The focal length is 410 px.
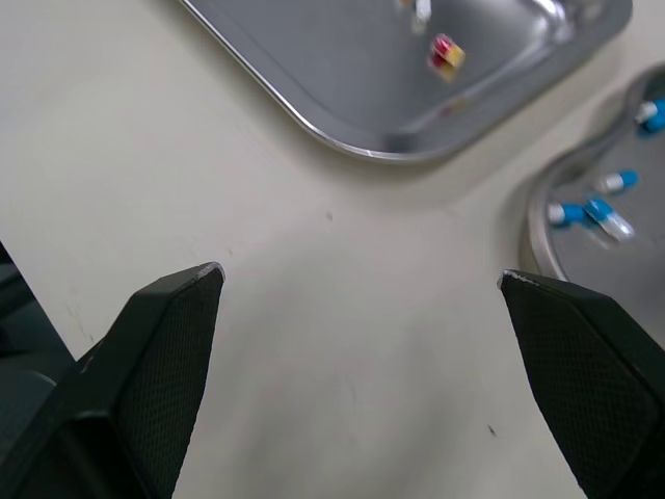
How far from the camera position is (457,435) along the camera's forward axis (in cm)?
13.4

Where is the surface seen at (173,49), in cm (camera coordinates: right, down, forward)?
(-8.0, -10.3, 20.3)

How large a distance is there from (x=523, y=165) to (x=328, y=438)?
0.480ft

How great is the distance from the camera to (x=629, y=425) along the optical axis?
0.060 m

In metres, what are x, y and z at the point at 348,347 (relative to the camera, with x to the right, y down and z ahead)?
(0.007, 0.035, 0.149)

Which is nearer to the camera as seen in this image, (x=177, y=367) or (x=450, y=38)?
(x=177, y=367)

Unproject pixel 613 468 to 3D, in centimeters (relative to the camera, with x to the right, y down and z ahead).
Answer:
(4.5, 3.4, 6.4)

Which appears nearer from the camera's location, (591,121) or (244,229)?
(244,229)

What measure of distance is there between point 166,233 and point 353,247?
0.249ft

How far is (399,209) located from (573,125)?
0.105 m

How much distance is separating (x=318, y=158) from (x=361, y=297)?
0.222 feet

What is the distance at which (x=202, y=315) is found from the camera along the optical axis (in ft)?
0.285

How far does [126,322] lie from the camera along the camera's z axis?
0.067 m

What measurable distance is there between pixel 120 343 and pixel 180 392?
0.016 meters

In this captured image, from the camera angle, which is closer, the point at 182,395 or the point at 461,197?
the point at 182,395

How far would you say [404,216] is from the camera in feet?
0.568

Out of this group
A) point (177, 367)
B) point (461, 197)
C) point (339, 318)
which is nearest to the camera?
point (177, 367)

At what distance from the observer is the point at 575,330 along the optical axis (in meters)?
0.072

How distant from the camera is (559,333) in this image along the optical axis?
0.077 meters

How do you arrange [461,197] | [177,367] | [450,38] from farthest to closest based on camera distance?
[450,38] > [461,197] > [177,367]

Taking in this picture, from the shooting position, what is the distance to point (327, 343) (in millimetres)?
149

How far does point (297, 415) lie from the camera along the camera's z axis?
5.38 inches
